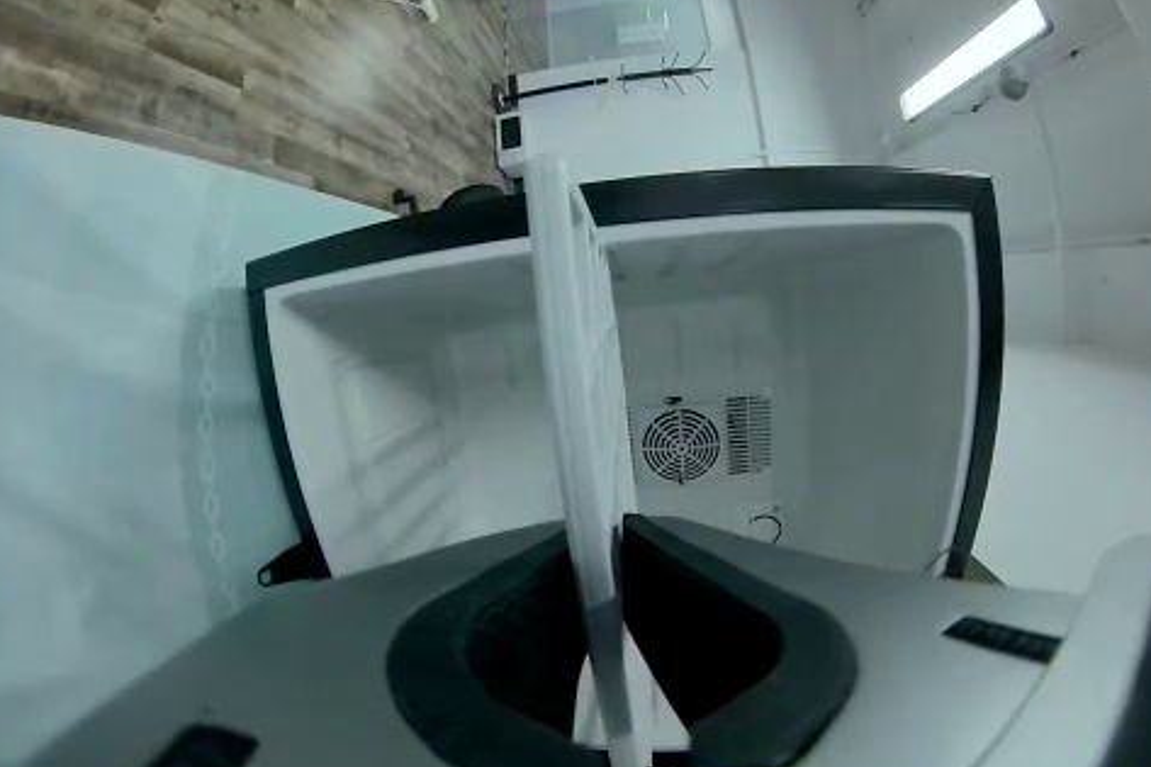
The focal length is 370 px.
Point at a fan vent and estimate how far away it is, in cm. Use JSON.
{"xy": [680, 446], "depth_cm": 37.8}
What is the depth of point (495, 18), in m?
2.665
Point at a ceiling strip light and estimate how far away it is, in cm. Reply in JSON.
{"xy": [918, 96], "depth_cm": 159.5}
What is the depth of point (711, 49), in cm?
251.3
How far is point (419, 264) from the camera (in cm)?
17.5
